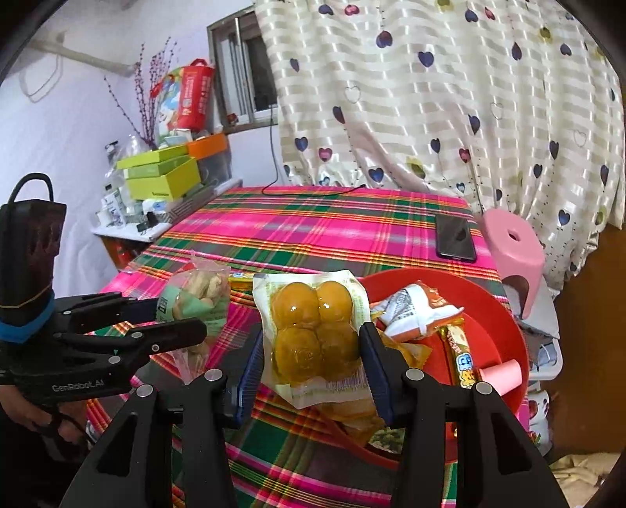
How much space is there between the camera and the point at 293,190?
2.291 feet

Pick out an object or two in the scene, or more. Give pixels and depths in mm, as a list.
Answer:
- yolk pack [313,332]: 111 mm

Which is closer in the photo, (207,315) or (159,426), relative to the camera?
(159,426)

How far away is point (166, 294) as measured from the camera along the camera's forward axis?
153mm

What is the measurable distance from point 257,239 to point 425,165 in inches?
20.24

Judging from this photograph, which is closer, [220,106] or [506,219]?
[506,219]

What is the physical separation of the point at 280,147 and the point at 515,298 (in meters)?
0.928

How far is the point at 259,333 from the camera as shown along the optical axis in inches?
4.23

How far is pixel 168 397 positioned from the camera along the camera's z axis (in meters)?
0.065

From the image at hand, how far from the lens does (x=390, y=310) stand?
23.9cm

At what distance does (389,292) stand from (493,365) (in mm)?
158

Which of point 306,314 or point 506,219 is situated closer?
point 306,314

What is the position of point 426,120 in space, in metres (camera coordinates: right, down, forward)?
(0.323, -0.409, 0.534)

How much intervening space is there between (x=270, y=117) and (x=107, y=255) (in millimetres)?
1095

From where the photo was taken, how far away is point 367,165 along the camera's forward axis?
0.676m

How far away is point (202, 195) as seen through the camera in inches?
29.74

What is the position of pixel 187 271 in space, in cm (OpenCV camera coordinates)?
(-9.6, 0.5, 16.8)

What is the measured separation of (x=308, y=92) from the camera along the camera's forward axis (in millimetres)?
612
